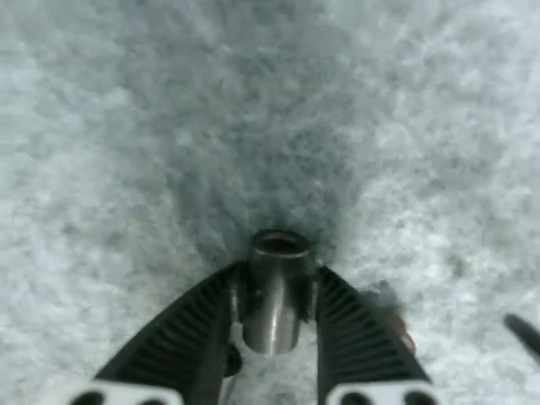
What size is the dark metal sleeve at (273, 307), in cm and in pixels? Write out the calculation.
True size ≈ 3.6 cm
Edge pixels: (268, 353), (284, 231)
Apparent size = √((284 - 268)² + (353 - 231)²) = 123 px
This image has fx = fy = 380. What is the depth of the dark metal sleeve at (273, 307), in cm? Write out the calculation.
Distance from the camera = focal length × true size / apparent size = 380 × 3.6 / 123 = 11.1 cm
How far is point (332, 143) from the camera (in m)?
0.104
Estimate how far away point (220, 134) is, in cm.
10.3
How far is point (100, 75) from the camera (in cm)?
9.8
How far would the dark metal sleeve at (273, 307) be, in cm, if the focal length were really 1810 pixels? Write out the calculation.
Distance from the camera = focal length × true size / apparent size = 1810 × 3.6 / 123 = 53.0 cm
